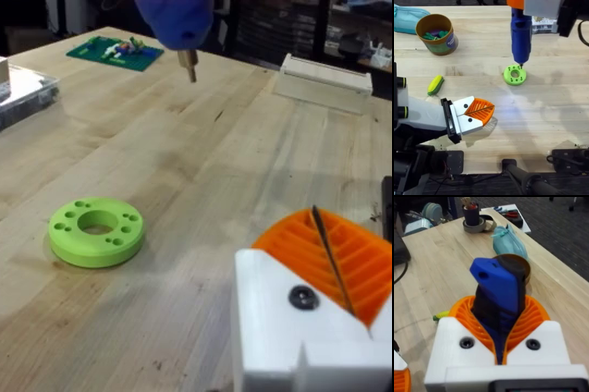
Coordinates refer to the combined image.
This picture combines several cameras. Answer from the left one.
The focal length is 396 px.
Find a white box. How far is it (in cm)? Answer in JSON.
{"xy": [324, 80], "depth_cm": 82.5}
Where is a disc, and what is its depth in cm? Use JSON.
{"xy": [96, 231], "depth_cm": 40.5}
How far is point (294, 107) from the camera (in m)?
0.794
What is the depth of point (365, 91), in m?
0.818
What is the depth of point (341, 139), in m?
0.703
